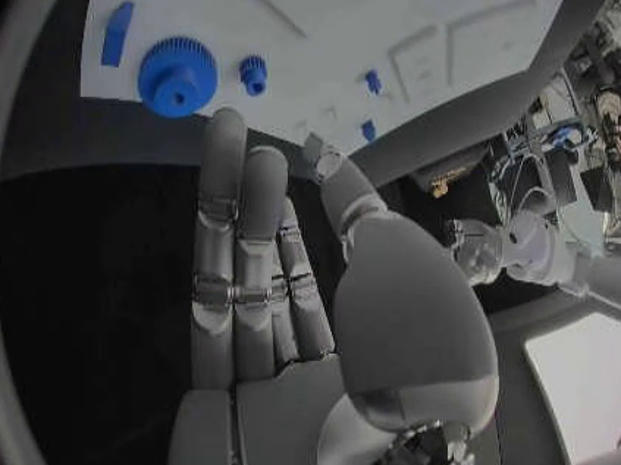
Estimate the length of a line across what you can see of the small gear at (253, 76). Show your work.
Physical span ≈ 2.6 cm
Endpoints: (253, 56), (253, 96)
Span in the image = 96 - 56 = 40 px
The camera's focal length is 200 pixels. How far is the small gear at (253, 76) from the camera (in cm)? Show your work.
Depth = focal length * physical span / span in the image = 200 * 2.6 / 40 = 13.0 cm
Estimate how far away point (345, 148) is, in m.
0.34
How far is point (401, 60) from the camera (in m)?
0.16
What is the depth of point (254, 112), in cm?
17.8
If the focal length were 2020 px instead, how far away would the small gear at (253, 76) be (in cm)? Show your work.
Depth = focal length * physical span / span in the image = 2020 * 2.6 / 40 = 131.3 cm
